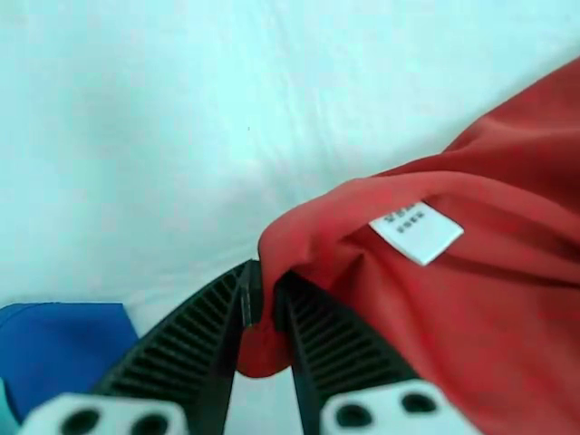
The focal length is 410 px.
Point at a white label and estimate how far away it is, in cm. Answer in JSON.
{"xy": [416, 231], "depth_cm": 13.6}
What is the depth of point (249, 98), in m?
0.163
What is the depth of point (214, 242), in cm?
17.4
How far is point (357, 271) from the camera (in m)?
0.143
